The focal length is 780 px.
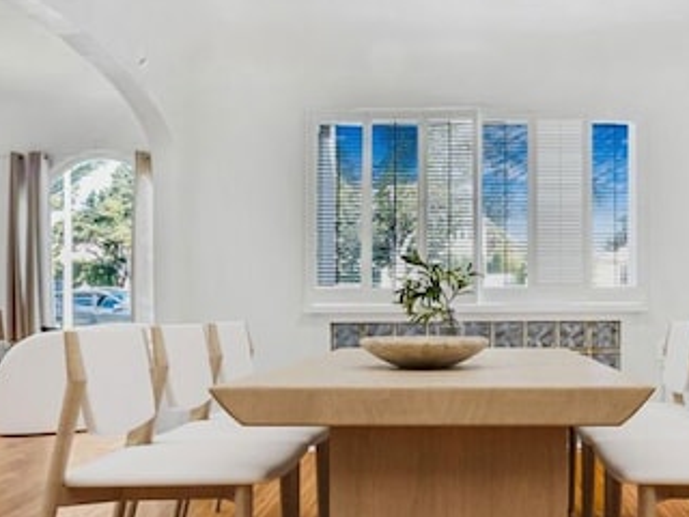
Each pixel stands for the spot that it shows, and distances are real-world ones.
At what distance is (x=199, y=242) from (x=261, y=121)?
2.80ft

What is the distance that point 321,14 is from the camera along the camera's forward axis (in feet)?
14.8

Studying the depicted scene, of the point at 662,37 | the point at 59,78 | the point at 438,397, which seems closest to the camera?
the point at 438,397

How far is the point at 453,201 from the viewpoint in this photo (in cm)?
491

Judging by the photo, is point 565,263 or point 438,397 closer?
point 438,397

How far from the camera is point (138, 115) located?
4.83 m

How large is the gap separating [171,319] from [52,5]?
194 centimetres

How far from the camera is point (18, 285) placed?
8.94 meters

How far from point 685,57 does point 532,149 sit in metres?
1.13

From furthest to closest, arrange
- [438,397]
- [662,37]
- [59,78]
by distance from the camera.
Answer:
[59,78]
[662,37]
[438,397]

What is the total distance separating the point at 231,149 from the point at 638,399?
394cm

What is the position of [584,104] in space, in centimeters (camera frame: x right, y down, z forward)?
(152, -98, 484)

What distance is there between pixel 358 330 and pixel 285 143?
1.27 metres

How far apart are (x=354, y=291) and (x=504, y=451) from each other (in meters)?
3.12

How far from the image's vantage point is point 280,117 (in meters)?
5.15

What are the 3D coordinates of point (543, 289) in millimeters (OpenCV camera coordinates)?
(1252, 194, 4793)

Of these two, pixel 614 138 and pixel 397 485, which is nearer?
pixel 397 485

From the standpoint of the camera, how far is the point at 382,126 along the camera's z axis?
5.01 metres

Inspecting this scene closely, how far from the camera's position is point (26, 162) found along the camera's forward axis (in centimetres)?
907

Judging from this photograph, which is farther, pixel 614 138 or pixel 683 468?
pixel 614 138

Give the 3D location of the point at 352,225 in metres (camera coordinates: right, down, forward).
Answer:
(0.06, -0.21, 5.01)

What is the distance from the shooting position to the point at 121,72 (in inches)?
170

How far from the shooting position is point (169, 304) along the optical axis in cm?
497
